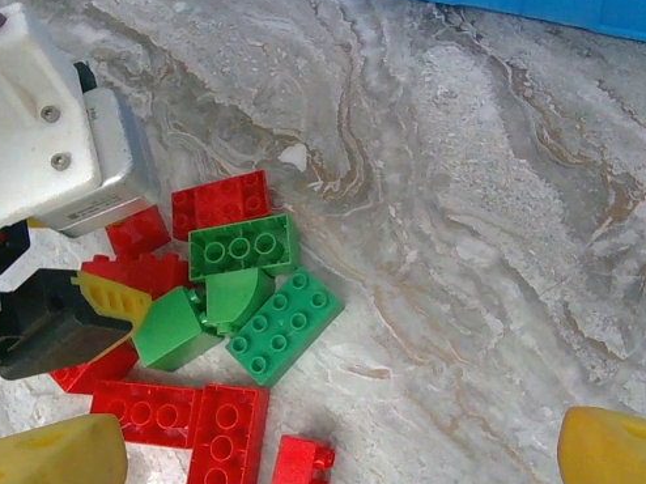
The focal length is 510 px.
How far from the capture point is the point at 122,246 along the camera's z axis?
329 millimetres

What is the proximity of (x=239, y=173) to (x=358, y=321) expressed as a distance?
13.1 cm

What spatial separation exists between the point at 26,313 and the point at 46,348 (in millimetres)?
19

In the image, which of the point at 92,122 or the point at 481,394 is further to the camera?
the point at 481,394

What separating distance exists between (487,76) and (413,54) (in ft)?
0.173

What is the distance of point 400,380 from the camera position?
0.281m

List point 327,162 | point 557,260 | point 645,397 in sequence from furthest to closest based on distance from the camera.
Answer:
point 327,162, point 557,260, point 645,397

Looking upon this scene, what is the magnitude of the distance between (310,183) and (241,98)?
9.0cm

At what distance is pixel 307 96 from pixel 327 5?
7.9cm

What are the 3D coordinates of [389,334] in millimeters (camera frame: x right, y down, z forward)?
(38, 53, 290)

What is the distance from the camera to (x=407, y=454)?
267 mm

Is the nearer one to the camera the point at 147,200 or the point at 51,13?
the point at 147,200

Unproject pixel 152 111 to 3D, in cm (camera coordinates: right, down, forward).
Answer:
(-12.7, -9.7, 38.4)

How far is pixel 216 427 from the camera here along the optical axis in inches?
10.99

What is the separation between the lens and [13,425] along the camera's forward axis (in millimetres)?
324

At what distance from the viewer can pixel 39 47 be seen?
6.42 inches

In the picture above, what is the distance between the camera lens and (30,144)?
0.172 m

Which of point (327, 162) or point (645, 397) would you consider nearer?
point (645, 397)

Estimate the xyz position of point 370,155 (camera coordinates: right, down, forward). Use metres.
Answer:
(0.031, -0.056, 0.331)

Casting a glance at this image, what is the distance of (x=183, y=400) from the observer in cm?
28.6

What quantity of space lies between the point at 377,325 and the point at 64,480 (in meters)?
0.229

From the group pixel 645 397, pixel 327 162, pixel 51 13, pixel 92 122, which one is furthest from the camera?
pixel 51 13

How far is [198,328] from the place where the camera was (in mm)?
284
